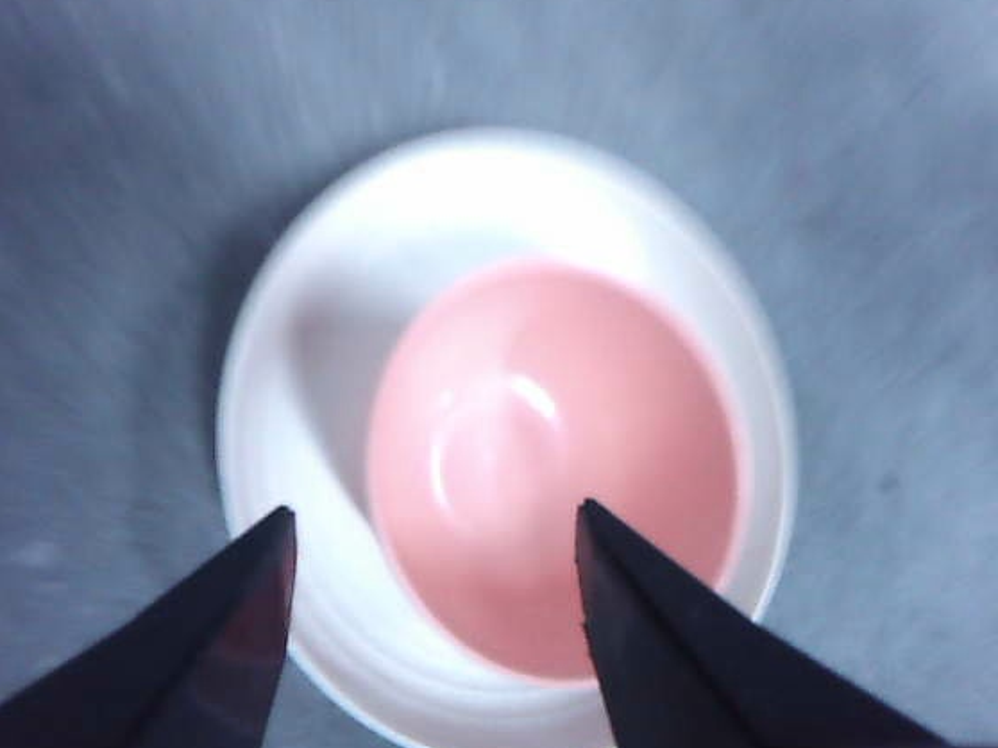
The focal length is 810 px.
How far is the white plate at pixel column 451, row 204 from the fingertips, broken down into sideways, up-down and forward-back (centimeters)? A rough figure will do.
The move is 0 cm to the right, 1 cm up and 18 cm forward.
